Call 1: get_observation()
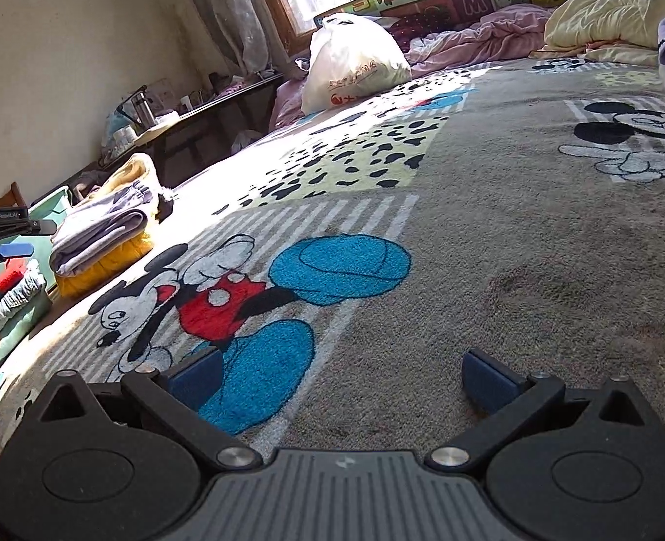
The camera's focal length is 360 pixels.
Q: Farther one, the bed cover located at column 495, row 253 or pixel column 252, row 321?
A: pixel column 252, row 321
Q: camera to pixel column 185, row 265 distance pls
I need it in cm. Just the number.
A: 35.5
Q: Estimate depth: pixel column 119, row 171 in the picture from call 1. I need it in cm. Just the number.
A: 58.3
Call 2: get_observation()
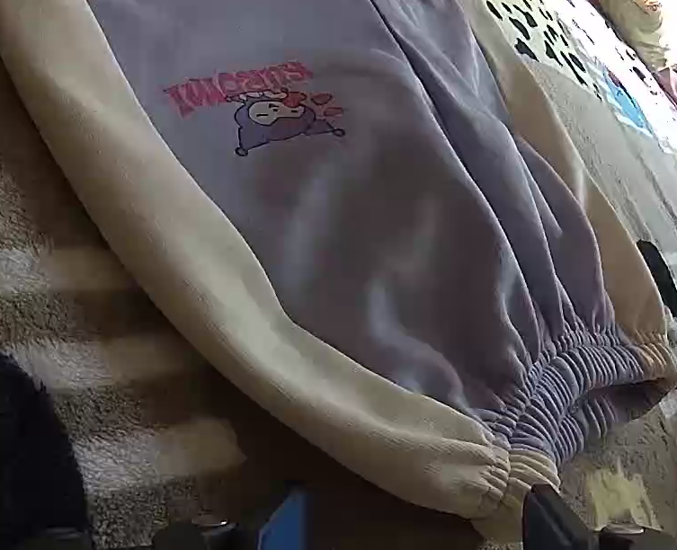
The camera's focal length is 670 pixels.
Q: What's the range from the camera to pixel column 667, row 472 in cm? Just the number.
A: 30.7
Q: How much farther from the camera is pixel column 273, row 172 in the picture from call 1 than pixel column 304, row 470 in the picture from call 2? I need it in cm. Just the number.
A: 41.2
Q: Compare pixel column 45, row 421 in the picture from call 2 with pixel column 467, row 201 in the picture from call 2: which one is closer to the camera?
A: pixel column 45, row 421 in the picture from call 2
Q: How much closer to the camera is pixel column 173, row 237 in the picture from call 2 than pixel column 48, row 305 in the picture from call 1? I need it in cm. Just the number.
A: 30.7
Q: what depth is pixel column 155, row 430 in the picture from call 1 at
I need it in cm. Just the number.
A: 6.8
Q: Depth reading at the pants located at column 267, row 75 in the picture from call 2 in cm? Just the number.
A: 22.4
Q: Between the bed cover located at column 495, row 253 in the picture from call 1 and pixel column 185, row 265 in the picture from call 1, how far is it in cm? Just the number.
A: 29.3
